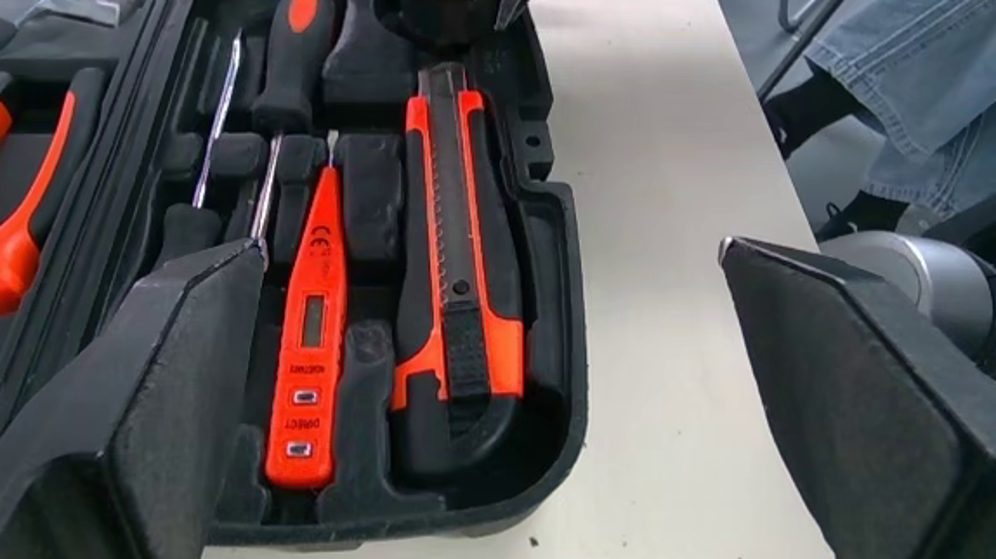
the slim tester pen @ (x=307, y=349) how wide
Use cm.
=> 1.7 centimeters
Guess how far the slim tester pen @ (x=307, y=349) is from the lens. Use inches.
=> 7.6 inches
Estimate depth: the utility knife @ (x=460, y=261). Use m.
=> 0.211 meters
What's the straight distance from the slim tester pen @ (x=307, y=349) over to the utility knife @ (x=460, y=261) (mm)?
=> 53 millimeters
